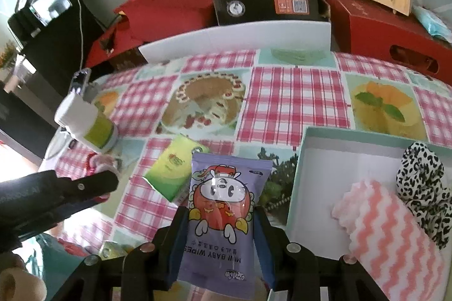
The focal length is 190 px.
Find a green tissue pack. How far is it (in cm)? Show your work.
Location: (173, 171)
Edge pixels: (159, 193), (199, 143)
Apparent size = √((199 - 159)² + (193 - 143)²) = 64 px
Real size ≈ 6.1 cm
Distance = focal length · real size / apparent size = 190 · 6.1 / 64 = 18.1 cm
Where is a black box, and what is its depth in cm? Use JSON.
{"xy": [268, 7], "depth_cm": 23.8}
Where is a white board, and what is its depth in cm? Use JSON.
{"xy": [233, 36], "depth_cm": 29.5}
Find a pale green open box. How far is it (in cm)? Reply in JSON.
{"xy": [296, 190], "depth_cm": 14.3}
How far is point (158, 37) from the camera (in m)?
0.35
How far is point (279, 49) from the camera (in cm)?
25.2
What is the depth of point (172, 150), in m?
0.20
